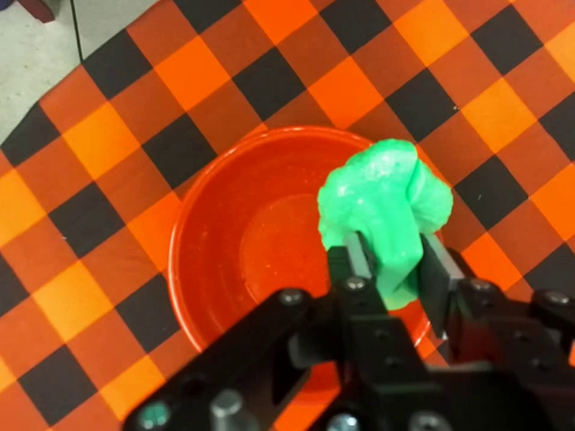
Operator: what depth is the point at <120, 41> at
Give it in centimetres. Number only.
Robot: 32.9
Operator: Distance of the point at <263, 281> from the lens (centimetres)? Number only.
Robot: 31.2
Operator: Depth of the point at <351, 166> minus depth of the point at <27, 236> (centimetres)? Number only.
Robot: -16.8
